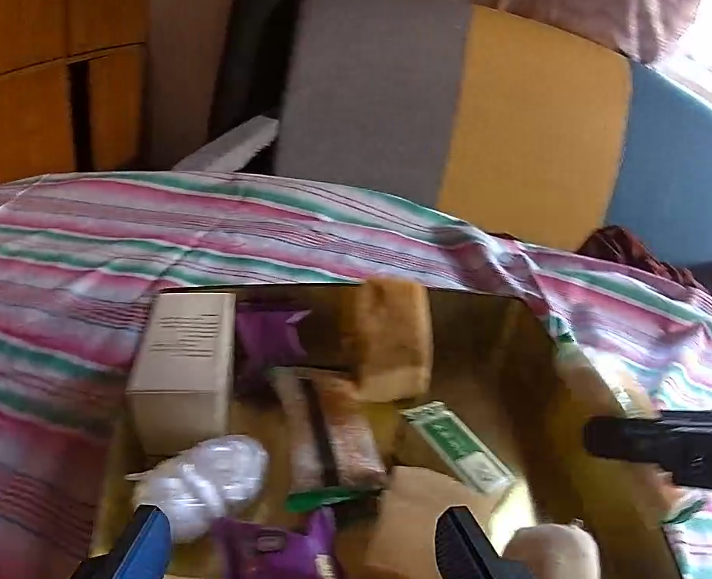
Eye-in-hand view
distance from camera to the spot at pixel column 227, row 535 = 18 centimeters
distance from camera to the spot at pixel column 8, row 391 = 26 centimeters
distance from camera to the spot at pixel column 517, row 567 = 8 centimeters
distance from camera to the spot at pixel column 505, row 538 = 23 centimeters
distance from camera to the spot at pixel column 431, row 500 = 20 centimeters
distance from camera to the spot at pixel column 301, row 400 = 26 centimeters
